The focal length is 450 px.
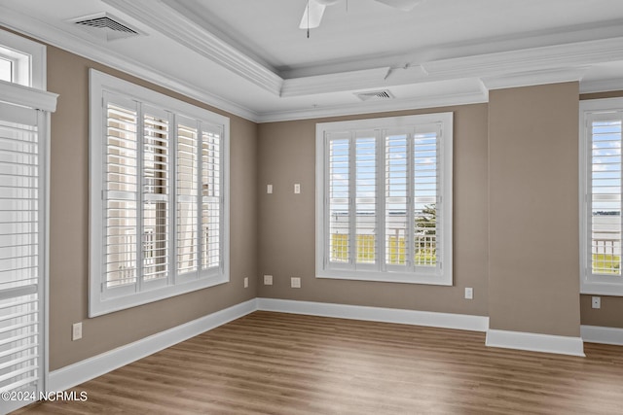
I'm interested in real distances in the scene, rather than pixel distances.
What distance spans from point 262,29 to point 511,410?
11.4 feet

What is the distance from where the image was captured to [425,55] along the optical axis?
4371mm

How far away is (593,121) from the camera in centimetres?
442

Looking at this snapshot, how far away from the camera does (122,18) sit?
116 inches

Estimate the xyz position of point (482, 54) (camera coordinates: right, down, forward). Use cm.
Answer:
(158, -142, 413)

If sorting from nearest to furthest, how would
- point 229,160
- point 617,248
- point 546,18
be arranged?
point 546,18 < point 617,248 < point 229,160

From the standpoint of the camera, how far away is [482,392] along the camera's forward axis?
3168 mm

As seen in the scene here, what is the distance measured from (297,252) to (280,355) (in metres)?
1.86

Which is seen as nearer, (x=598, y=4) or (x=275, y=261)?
(x=598, y=4)

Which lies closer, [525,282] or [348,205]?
[525,282]

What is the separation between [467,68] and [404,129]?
3.65 feet

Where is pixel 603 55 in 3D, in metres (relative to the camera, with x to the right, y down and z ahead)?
(2.46, -1.28, 3.76)

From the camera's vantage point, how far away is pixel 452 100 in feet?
16.1

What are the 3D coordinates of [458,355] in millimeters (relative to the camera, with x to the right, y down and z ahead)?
(1320, 1324, 3994)

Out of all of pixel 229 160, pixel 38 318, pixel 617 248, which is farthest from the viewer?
pixel 229 160

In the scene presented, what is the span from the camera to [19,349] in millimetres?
2783

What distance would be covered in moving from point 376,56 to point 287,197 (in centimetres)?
211

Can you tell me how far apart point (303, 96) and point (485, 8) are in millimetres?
2069

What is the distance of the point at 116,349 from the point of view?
369cm

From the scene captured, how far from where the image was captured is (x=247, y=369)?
3.62 metres

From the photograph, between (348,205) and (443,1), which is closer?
(443,1)

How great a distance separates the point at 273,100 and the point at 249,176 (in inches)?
43.7

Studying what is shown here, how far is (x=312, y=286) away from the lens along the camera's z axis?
559cm
